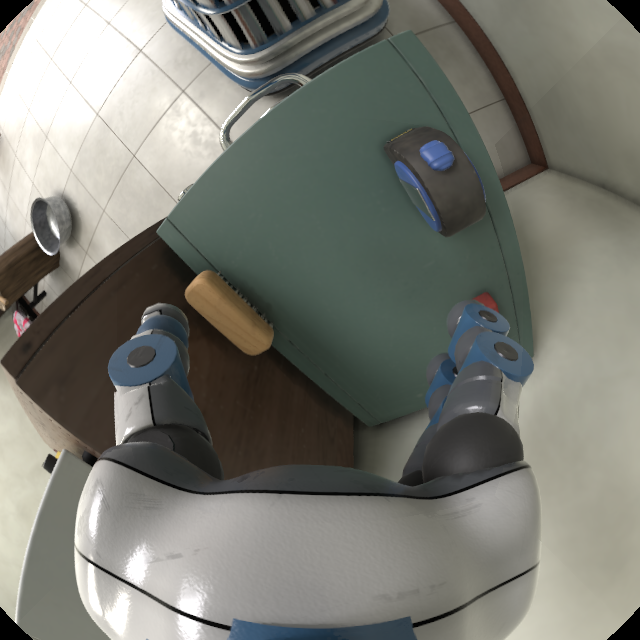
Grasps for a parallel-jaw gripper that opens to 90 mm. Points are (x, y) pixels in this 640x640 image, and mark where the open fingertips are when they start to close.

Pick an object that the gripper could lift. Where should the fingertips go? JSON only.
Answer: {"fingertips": [[396, 201], [474, 158]]}

